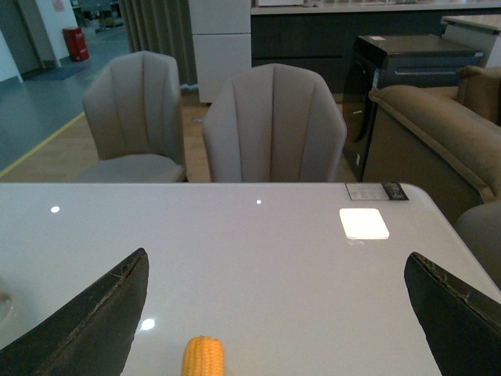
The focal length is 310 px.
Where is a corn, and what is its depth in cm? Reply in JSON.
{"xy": [204, 354], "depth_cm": 36.1}
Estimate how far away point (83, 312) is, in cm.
7.1
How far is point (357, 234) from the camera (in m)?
0.651
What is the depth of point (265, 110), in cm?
101.6
